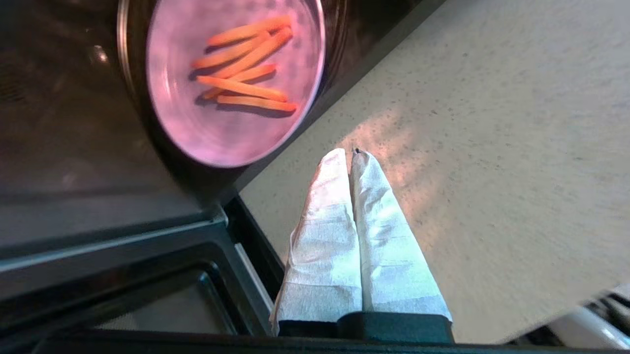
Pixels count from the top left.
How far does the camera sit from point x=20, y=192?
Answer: 24.7 centimetres
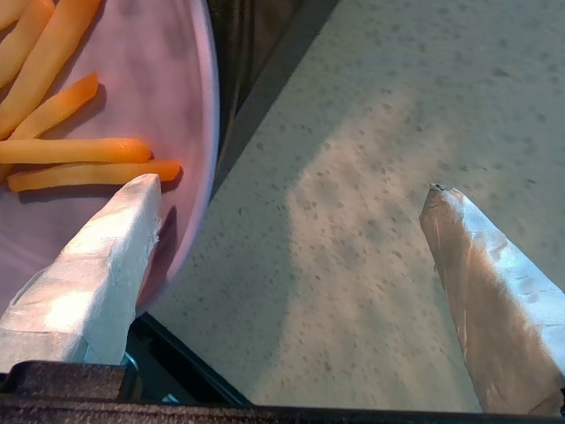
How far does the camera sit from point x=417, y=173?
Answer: 16.3 centimetres
